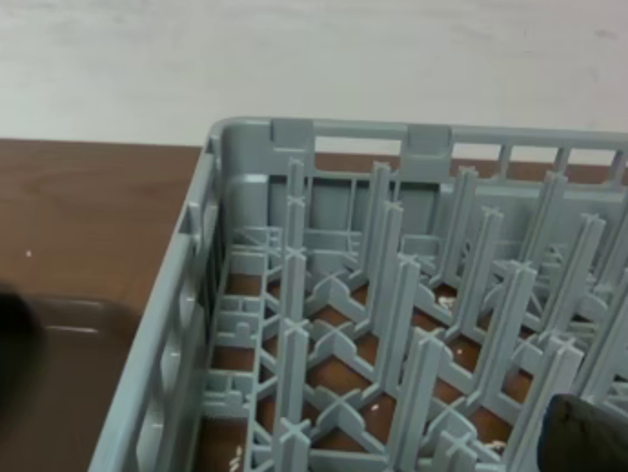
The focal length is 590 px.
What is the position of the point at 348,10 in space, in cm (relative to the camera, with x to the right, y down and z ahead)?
(3.0, -20.5, 54.1)

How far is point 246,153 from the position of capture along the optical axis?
40.2 centimetres

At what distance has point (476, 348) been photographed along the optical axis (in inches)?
14.09

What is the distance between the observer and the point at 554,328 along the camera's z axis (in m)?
0.372

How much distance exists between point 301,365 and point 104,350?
154mm

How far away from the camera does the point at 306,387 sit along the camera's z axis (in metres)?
0.306

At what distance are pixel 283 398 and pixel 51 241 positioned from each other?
10.63 inches

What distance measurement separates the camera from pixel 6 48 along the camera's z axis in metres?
0.546

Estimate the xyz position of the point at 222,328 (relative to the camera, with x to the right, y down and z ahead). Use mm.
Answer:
(-55, 55, 348)

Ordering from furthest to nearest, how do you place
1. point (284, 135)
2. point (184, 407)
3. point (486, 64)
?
point (486, 64) → point (284, 135) → point (184, 407)

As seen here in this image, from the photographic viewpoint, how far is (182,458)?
0.250 m

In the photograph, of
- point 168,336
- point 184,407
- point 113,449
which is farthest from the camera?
point 184,407

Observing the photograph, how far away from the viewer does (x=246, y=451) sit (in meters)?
0.283

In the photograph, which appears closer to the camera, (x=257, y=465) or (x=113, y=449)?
(x=113, y=449)

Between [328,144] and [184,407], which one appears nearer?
[184,407]

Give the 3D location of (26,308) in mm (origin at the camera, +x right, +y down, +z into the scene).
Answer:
(-183, 46, 355)

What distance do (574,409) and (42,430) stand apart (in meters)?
0.272

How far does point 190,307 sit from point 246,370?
0.070m

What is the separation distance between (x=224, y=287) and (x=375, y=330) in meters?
0.099

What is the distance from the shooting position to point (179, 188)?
1.722 ft

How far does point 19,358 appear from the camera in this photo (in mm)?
327

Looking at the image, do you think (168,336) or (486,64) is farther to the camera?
(486,64)

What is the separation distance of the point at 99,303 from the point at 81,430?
9.5 centimetres
